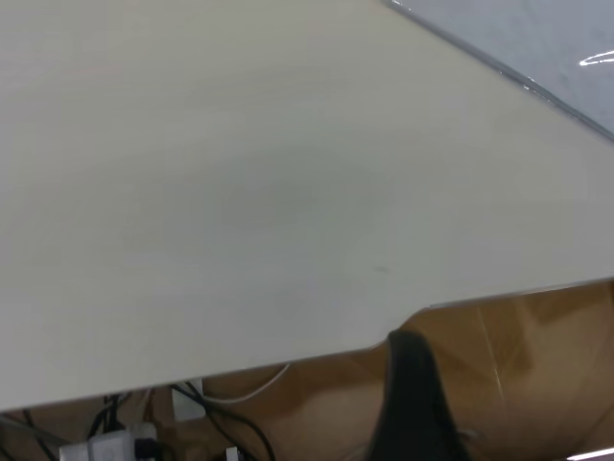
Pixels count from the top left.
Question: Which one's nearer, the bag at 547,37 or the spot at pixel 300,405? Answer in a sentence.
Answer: The bag at 547,37 and the spot at pixel 300,405 differ in depth, and the closer of them is the bag at 547,37.

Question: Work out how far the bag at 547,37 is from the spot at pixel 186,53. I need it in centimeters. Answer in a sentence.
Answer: The segment joining the bag at 547,37 and the spot at pixel 186,53 has a length of 31.2 centimeters.

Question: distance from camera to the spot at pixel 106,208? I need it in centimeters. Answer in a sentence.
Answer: Measured from the camera, the spot at pixel 106,208 is 45.6 centimeters away.

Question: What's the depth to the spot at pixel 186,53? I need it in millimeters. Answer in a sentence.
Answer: Seen from the camera, the spot at pixel 186,53 lies at a depth of 497 millimeters.

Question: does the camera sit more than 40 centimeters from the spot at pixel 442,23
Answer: Yes

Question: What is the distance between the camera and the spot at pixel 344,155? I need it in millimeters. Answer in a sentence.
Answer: The z-distance from the camera to the spot at pixel 344,155 is 479 millimeters.

